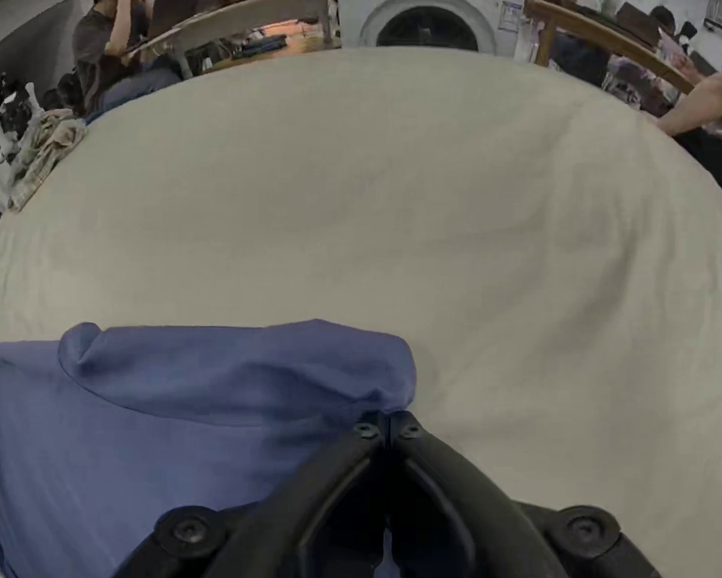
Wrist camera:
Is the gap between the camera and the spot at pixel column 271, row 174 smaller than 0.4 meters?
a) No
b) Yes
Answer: b
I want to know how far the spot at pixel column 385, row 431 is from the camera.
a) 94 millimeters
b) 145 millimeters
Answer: a
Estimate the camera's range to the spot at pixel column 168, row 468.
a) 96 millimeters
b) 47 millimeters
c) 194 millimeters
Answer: a
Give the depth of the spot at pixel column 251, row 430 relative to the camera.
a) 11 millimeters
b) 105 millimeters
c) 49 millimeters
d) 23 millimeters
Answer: b
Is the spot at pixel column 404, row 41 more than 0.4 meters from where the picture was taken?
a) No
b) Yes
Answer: b
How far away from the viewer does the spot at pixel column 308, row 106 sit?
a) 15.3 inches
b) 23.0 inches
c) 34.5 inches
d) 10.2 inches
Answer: d
